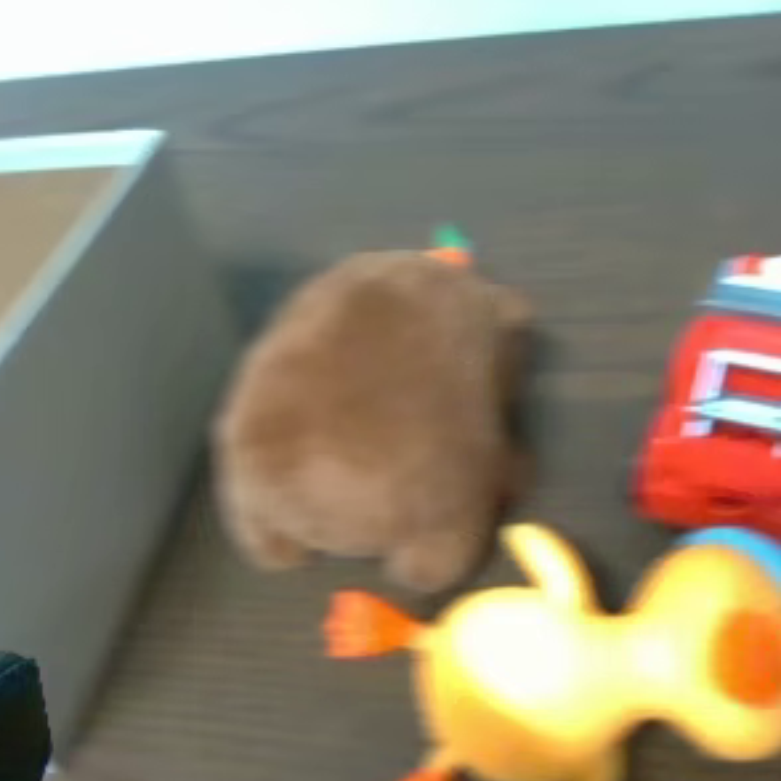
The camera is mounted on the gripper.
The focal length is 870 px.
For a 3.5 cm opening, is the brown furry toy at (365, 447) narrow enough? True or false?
False.

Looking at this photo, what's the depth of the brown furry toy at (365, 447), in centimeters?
23.8 cm.

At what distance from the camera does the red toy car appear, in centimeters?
22.7 cm.

